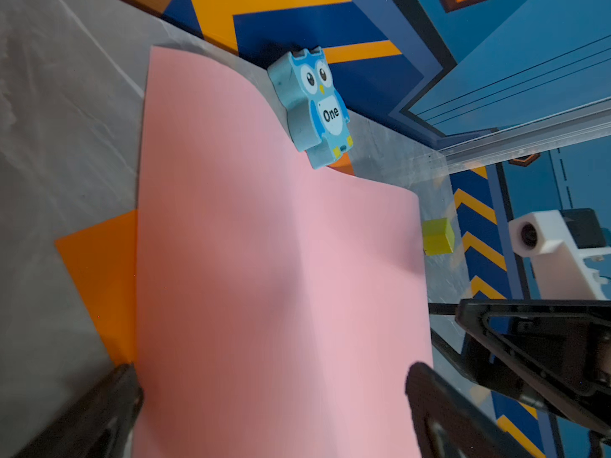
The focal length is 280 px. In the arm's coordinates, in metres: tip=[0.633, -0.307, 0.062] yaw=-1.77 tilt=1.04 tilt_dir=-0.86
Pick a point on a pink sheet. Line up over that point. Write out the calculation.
Pink sheet: at (320, 301)
Where the gripper would land: (211, 364)
Error right in the picture: about 0.074 m
Error up in the picture: about 0.025 m
Picture right, in the arm's axes = (cos(yaw), sin(yaw)) = (cos(-1.77), sin(-1.77)) = (-0.198, -0.980)
Picture up, in the arm's axes = (-sin(yaw), cos(yaw)) = (0.980, -0.198)
Move = error right * picture right + error up * picture up = 0.074 * (-0.198, -0.980) + 0.025 * (0.980, -0.198) = (0.010, -0.077) m
Target = tip + move = (0.633, -0.307) + (0.010, -0.077) = (0.643, -0.384) m
Distance to move = sqrt(0.010^2 + (-0.077)^2) = 0.078 m
Lined up before moving (within 0.02 m)? 0.078 >= 0.02, so no
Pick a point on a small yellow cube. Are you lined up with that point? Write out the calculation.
Small yellow cube: at (438, 234)
Where the gripper would land: (211, 364)
Error right in the picture: about 0.289 m
Error up in the picture: about 0.097 m
Picture right, in the arm's axes = (cos(yaw), sin(yaw)) = (cos(-1.77), sin(-1.77)) = (-0.198, -0.980)
Picture up, in the arm's axes = (-sin(yaw), cos(yaw)) = (0.980, -0.198)
Move = error right * picture right + error up * picture up = 0.289 * (-0.198, -0.980) + 0.097 * (0.980, -0.198) = (0.038, -0.302) m
Target = tip + move = (0.633, -0.307) + (0.038, -0.302) = (0.671, -0.609) m
Distance to move = sqrt(0.038^2 + (-0.302)^2) = 0.304 m
Lined up (within 0.02 m)? 0.304 >= 0.02, so no
